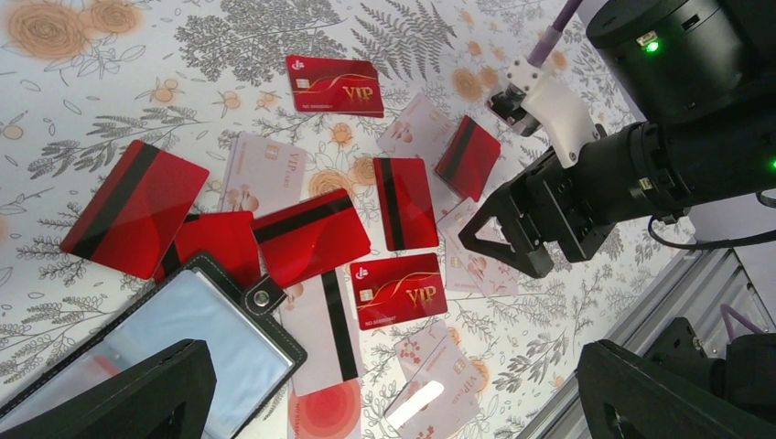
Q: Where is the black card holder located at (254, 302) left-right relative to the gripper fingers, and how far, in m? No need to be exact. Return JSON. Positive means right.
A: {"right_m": -0.09}
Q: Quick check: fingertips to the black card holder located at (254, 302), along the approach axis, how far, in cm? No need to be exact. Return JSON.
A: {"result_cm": 13}
